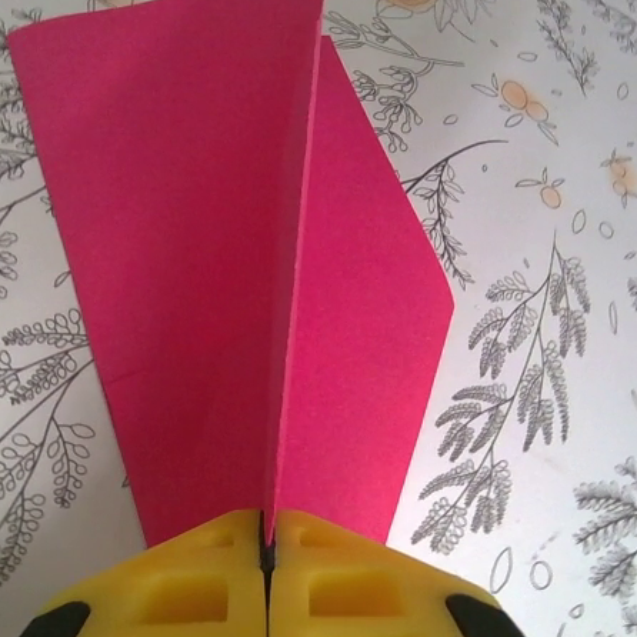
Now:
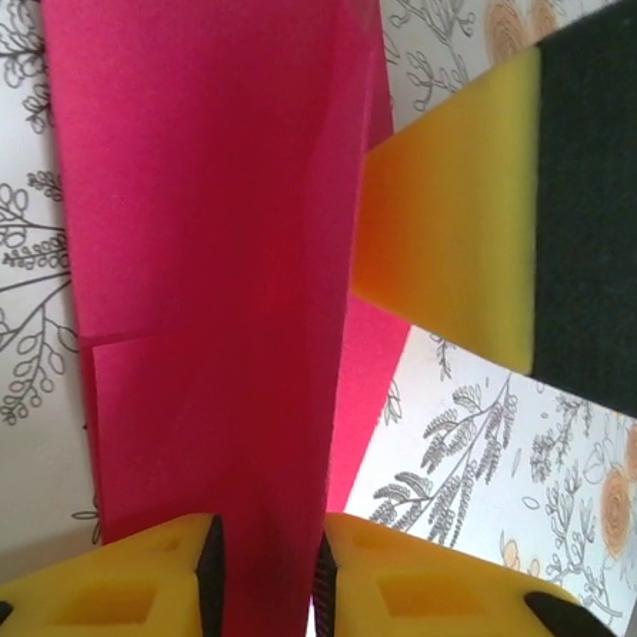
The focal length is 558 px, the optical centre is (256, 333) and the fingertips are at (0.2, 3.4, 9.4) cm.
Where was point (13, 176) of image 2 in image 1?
out of view
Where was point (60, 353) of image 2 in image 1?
[80, 443]
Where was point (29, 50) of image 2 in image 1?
out of view
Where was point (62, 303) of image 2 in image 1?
[65, 409]
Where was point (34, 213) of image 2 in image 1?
[18, 360]
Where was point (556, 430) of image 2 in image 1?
out of view
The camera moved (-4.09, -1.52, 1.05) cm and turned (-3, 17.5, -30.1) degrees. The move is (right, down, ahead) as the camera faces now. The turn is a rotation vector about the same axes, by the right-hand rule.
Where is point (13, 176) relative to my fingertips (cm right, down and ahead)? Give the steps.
Match in image 1: out of view, so can't triangulate
Depth by eye ≈ 8.2 cm
Right of the camera = (x − centre x) × depth / focal length = (13 − 256) × 8.2 / 558 = -3.6 cm
Down from the camera = (y − centre y) × depth / focal length = (176 − 333) × 8.2 / 558 = -2.3 cm
Offset = (right, down, depth) − fingertips = (-3.6, -2.3, 8.2) − (0.2, 3.4, 9.4) = (-3.8, -5.7, -1.2) cm
Would closing now pinch that exact spot? no
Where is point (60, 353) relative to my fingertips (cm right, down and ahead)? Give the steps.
Match in image 1: (80, 443)
Lens distortion: small
Corrected for the turn = (80, 443) rotated by (3, -17.5, 30.1) degrees = (-157, 261)
Shift in x = -157 − 60 = -217 px
Pixels from centre = -157 − 256 = -413 px
Depth = (focal length × move right − pixels from centre × move ahead) / shift = (558 × (-4.09) − (-413) × 1.05) / (-217) = (-2282.22 − (-433.65)) / (-217) = -1848.57 / (-217) = 8.5 cm
Right of the camera = (x − centre x) × depth / focal length = (60 − 256) × 8.5 / 558 = -3.0 cm
Down from the camera = (y − centre y) × depth / focal length = (353 − 333) × 8.5 / 558 = 0.3 cm
Offset = (right, down, depth) − fingertips = (-3.0, 0.3, 8.5) − (0.2, 3.4, 9.4) = (-3.2, -3.1, -0.9) cm
Would closing now pinch that exact spot? no
